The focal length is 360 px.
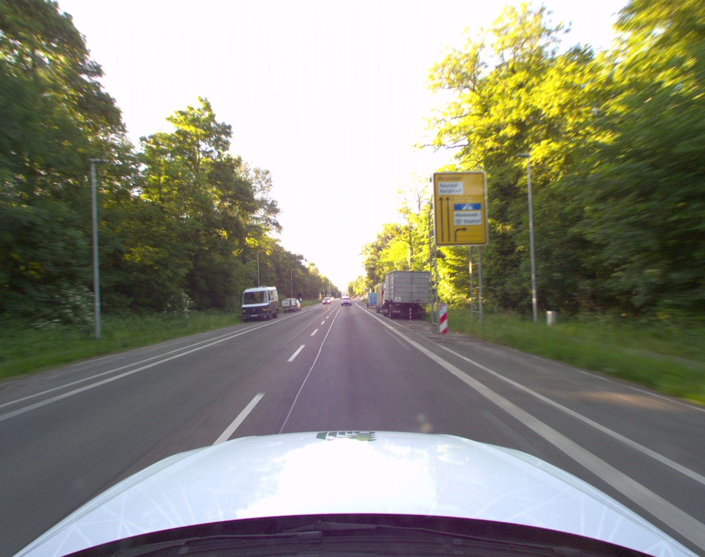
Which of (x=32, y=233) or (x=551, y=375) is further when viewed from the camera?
(x=32, y=233)

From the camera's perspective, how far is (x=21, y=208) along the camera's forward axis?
47.5ft

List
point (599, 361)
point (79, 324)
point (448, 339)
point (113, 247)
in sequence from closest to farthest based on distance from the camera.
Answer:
1. point (599, 361)
2. point (448, 339)
3. point (79, 324)
4. point (113, 247)

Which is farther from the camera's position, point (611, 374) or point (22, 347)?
point (22, 347)

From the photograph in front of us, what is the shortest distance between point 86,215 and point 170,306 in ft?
31.0

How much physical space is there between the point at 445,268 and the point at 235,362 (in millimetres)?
30449

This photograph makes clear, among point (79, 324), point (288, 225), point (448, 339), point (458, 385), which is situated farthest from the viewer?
point (288, 225)

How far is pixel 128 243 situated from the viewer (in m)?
22.5

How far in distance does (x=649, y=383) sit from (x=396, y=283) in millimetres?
17242

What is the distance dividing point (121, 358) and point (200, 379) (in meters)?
5.50

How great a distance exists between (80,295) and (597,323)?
78.8 ft

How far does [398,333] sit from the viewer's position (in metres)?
14.6

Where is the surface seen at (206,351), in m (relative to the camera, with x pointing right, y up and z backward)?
(-4.57, -2.25, -11.01)

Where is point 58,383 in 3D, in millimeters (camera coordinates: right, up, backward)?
(-6206, -2180, -7313)

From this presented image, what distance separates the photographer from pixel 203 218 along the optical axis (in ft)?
98.5

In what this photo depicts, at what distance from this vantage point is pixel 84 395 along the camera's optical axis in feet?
19.7

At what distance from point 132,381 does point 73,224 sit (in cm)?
1508

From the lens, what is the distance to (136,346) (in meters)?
13.7

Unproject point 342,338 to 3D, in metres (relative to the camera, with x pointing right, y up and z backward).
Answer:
(-0.40, -2.17, -13.01)

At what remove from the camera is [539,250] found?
60.3 feet

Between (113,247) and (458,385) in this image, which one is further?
(113,247)

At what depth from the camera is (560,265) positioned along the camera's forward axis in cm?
1962

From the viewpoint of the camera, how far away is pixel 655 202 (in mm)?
11936
